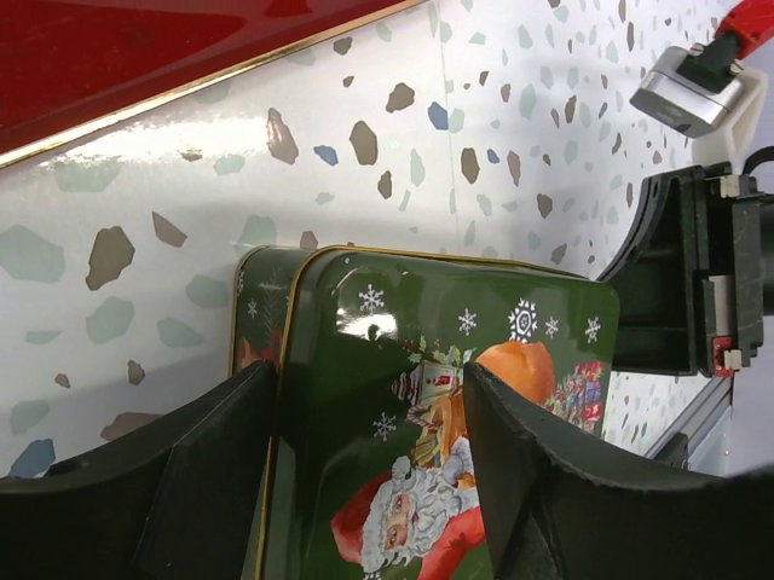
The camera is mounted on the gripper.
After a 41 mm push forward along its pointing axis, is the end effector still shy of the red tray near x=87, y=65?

yep

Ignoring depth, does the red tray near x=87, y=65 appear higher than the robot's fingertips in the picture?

Yep.

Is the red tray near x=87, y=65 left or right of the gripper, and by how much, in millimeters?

80 mm left or so.

